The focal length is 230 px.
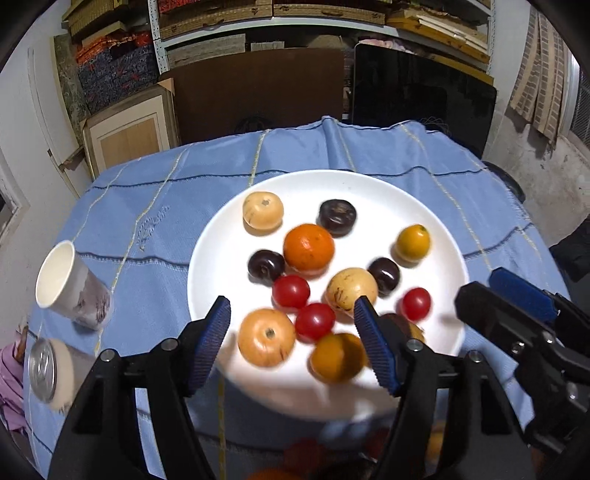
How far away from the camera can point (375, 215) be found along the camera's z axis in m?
0.249

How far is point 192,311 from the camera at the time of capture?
15.6cm

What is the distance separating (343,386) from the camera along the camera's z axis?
0.141 m

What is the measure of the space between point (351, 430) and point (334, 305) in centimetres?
10.5

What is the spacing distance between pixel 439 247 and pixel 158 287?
0.297m

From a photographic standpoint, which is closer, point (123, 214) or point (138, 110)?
point (123, 214)

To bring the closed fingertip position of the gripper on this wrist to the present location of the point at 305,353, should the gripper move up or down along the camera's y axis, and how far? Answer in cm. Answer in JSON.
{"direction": "down", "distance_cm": 5.1}

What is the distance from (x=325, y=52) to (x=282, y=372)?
3.793 feet

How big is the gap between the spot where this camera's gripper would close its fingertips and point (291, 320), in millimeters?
54

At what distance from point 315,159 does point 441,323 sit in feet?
0.955

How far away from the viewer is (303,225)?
7.58 inches

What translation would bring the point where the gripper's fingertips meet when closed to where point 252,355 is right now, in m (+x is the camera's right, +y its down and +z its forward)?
(-0.026, 0.042, 0.009)

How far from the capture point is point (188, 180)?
12.83 inches

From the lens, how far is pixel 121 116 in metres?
0.780

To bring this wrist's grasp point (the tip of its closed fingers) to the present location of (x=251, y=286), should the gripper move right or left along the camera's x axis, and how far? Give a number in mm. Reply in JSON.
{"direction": "left", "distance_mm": 36}

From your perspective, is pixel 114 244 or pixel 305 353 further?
pixel 114 244

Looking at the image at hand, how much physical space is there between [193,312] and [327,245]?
0.120 meters

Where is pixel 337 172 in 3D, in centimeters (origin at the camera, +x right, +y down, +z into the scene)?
(5.6, -8.6, 26.2)

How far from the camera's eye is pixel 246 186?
305 millimetres

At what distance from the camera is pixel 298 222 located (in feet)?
0.818

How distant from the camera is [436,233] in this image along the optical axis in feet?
0.674

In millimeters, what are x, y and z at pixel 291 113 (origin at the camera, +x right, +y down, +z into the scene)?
(2, -633, 981)

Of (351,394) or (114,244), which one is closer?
(351,394)

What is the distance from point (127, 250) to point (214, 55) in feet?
3.417

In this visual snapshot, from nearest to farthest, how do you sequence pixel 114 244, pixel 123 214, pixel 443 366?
pixel 443 366 < pixel 114 244 < pixel 123 214

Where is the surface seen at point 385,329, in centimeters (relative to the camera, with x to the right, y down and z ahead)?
(3.9, 3.6, 8.4)

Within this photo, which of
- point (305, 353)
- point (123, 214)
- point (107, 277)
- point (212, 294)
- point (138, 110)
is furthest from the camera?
point (138, 110)
